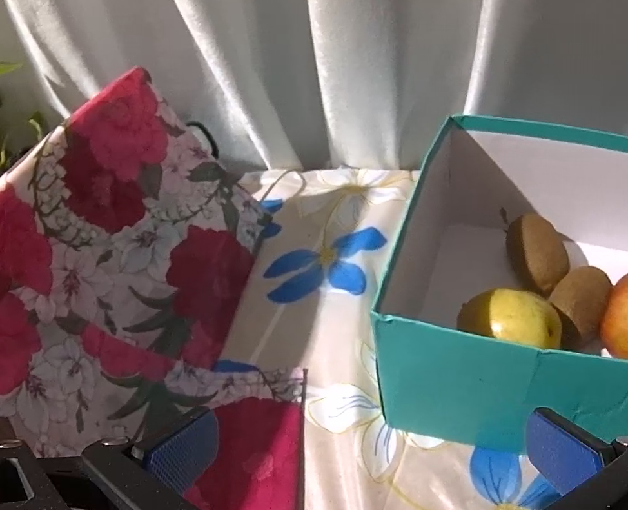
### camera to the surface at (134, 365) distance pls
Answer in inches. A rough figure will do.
12 in

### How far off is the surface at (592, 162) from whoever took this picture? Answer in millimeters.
321 mm

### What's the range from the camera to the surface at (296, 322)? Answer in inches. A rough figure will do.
14 in

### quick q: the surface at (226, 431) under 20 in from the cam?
yes

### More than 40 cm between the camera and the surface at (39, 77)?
yes

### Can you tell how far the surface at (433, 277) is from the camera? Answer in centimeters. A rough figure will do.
37 cm

